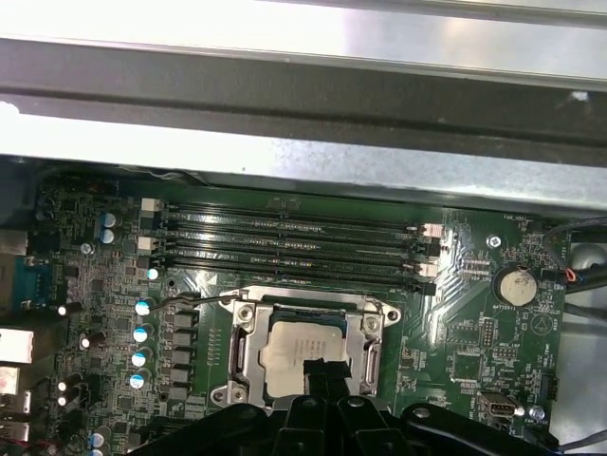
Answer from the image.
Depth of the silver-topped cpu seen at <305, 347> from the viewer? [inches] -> about 8.2 in
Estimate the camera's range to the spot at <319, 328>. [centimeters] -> about 20.7 cm
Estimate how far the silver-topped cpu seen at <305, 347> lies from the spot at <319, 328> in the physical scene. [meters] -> about 0.013 m
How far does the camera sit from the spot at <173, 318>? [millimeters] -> about 216 mm
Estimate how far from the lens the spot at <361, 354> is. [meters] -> about 0.208 m
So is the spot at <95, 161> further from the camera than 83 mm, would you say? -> no
